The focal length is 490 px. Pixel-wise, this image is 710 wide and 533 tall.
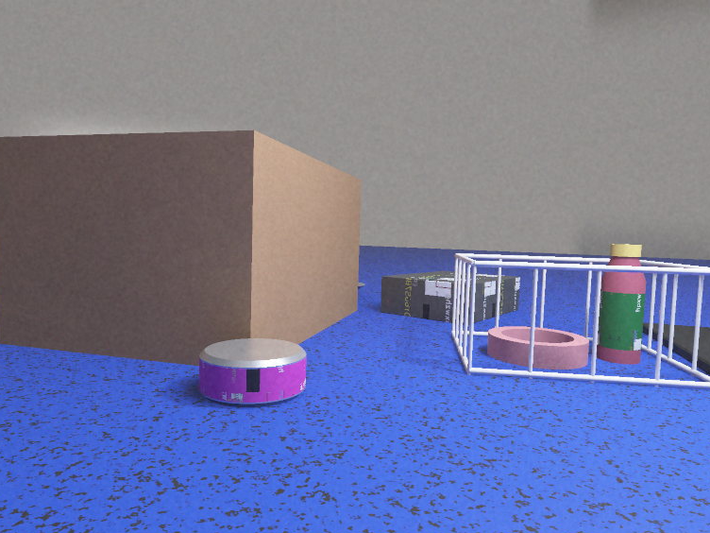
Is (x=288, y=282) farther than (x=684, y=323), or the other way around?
(x=684, y=323)

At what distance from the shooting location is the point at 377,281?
1.38 m

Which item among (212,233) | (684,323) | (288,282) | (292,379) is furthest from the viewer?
(684,323)

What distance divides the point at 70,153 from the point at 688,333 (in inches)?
30.58

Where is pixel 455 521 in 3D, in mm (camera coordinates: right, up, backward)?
(46, -117, -227)

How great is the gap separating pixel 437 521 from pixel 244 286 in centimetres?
28.3

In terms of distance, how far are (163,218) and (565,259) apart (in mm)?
479

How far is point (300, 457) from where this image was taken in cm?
28.5

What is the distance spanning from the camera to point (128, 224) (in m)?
0.48

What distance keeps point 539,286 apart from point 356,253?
29.50 inches

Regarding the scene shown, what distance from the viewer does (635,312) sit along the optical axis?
1.725ft

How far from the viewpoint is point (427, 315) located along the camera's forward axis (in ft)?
2.54

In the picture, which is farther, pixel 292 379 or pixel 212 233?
pixel 212 233

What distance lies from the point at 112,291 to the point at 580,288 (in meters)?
1.21

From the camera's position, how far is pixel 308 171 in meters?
0.58

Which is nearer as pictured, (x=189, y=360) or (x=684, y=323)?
(x=189, y=360)

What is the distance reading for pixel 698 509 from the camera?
0.800 ft

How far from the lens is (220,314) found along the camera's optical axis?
1.508ft

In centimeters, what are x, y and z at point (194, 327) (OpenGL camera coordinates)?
(-15.3, -5.8, -46.8)

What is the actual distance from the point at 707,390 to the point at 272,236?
42.5 centimetres

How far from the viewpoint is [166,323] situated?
18.70 inches

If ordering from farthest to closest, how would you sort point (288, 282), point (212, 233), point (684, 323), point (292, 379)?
point (684, 323)
point (288, 282)
point (212, 233)
point (292, 379)

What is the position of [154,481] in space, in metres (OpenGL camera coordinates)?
(-0.104, -0.111, -0.253)
